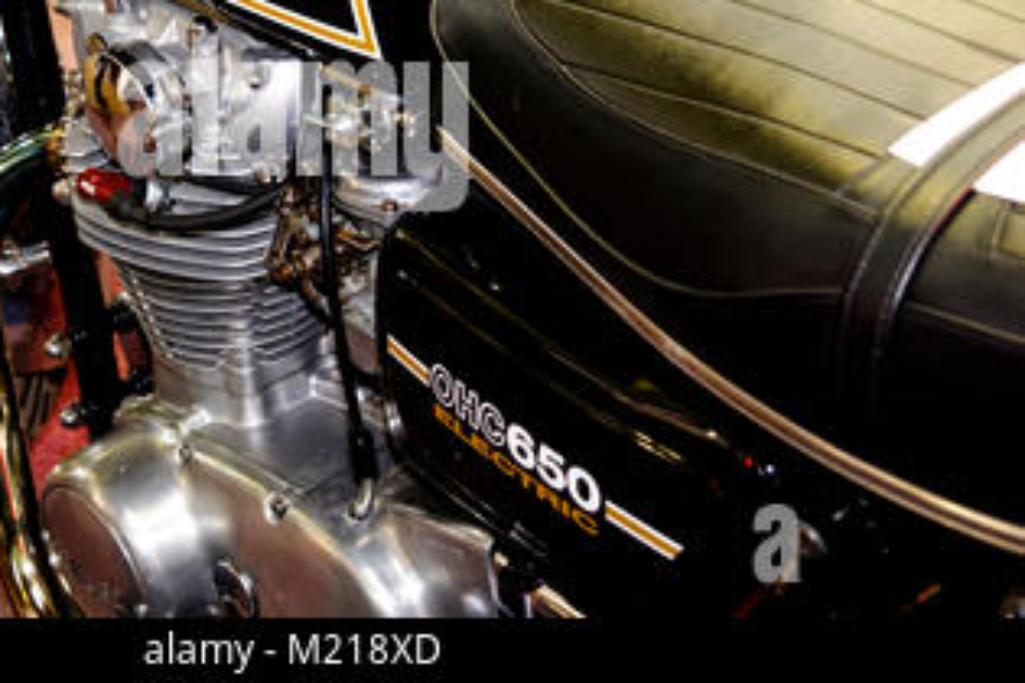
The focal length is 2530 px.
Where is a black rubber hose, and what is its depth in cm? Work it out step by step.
Pixel: (336, 320)
Endpoints: (323, 89), (362, 479)
Size in the image = sqrt((362 - 323)^2 + (479 - 89)^2) = 392 px
True size ≈ 26.6 cm
Distance from the camera = focal length * true size / size in the image = 2530 * 26.6 / 392 = 171.7 cm
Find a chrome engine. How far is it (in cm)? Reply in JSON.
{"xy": [232, 352], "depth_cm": 180.2}
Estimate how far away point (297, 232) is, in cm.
171.3
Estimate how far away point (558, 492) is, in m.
1.582
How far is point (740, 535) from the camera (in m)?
1.492
